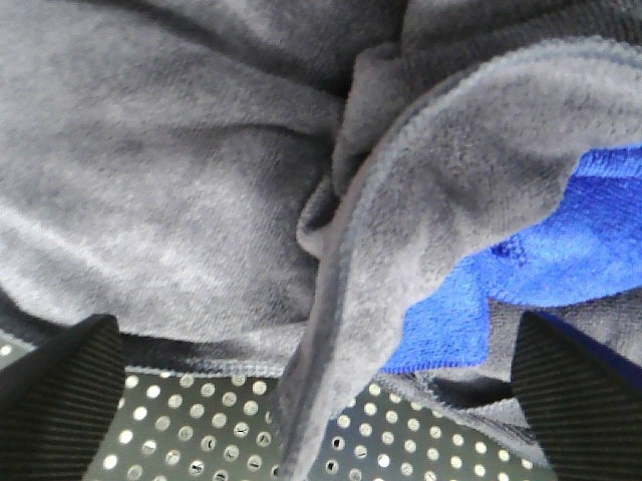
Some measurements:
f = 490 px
If the camera pans right, does the dark charcoal towel at (x=201, y=180) leave the frame later or earlier than whatever is at the centre right now? Answer: Earlier.
Hit the dark charcoal towel at (x=201, y=180) from its right side, as seen in the image: would it move toward the picture's middle? Answer: No.
